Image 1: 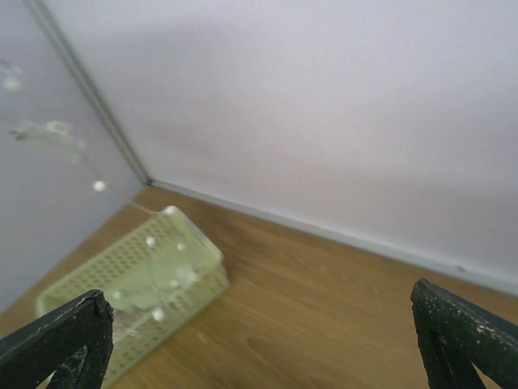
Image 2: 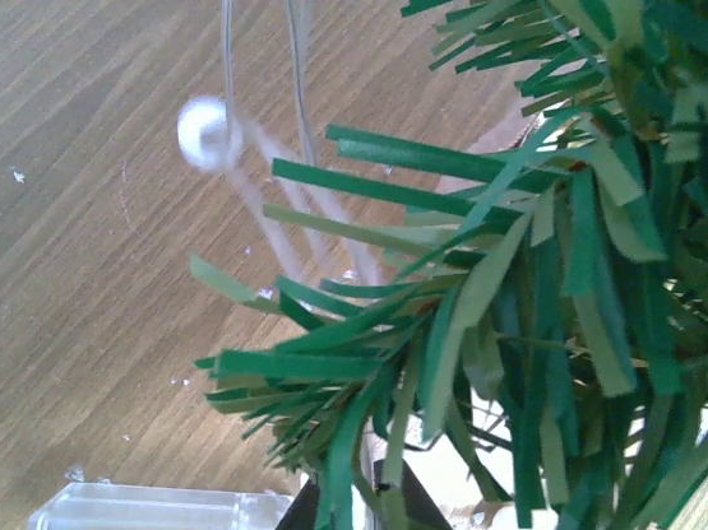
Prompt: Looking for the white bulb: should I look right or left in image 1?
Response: left

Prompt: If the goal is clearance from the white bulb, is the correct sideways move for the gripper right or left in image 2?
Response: right

